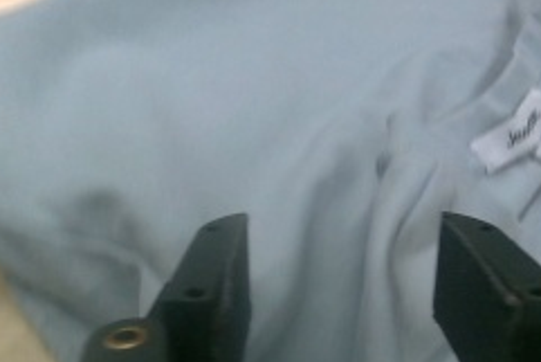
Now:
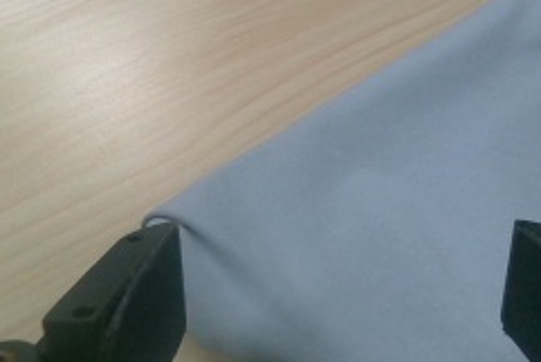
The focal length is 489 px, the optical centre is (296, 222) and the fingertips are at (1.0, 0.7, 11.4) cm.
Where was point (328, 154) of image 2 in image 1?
[74, 26]
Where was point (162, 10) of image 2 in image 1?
out of view
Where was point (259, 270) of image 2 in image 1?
out of view
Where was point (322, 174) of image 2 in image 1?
[61, 44]
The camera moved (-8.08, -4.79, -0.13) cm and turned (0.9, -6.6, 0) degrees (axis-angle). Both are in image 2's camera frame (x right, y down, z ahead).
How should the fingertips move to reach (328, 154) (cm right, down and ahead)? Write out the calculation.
Same point in image 1: (74, 26)
Lens distortion: small
Without the rotation = (74, 26) rotated by (-0.9, 6.6, 0) degrees = (140, 43)
Shift in x = 140 - 328 = -188 px
Pixels from centre = 140 - 296 = -156 px
Depth = (focal length · move right - pixels from centre · move ahead) / shift = (489 · (-8.08) - (-156) · (-0.13)) / (-188) = (-3951.12 - 20.28) / (-188) = -3971.4 / (-188) = 21.1 cm
Right of the camera = (x - centre x) · depth / focal length = (328 - 296) · 21.1 / 489 = 1.4 cm
Down from the camera = (y - centre y) · depth / focal length = (154 - 222) · 21.1 / 489 = -2.9 cm
Offset = (right, down, depth) - fingertips = (1.4, -2.9, 21.1) - (1.0, 0.7, 11.4) = (0.4, -3.6, 9.7) cm
Would the fingertips close on that exact spot? no
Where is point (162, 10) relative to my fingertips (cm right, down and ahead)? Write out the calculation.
Same point in image 1: out of view, so can't triangulate
Depth by eye ≈ 28.3 cm
Right of the camera = (x - centre x) · depth / focal length = (162 - 296) · 28.3 / 489 = -7.8 cm
Down from the camera = (y - centre y) · depth / focal length = (10 - 222) · 28.3 / 489 = -12.3 cm
Offset = (right, down, depth) - fingertips = (-7.8, -12.3, 28.3) - (1.0, 0.7, 11.4) = (-8.8, -13.0, 16.9) cm
Would the fingertips close on that exact spot? no
